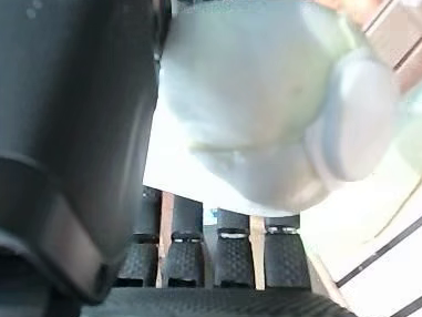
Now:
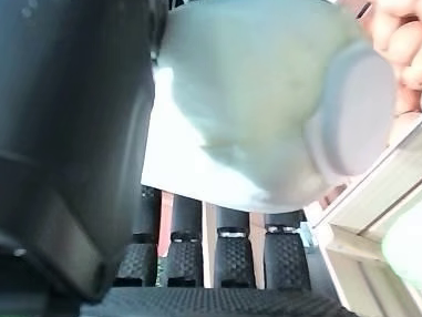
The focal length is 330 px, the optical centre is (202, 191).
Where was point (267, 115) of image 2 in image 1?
moved
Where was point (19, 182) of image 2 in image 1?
on the gripper
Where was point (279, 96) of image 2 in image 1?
moved
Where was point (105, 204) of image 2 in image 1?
on the gripper
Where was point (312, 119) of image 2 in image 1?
moved
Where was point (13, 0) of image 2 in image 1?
moved
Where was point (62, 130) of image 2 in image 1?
on the gripper
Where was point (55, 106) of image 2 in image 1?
on the gripper
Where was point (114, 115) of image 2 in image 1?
on the gripper
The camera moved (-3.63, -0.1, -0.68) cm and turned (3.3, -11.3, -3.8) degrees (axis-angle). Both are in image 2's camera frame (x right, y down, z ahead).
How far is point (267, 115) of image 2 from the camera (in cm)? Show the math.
In image 1: it moved, so can't triangulate
Depth ≈ 8.8 cm
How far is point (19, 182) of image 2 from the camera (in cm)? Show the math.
In image 1: it moves with the camera, so can't triangulate
Depth ≈ 4.7 cm
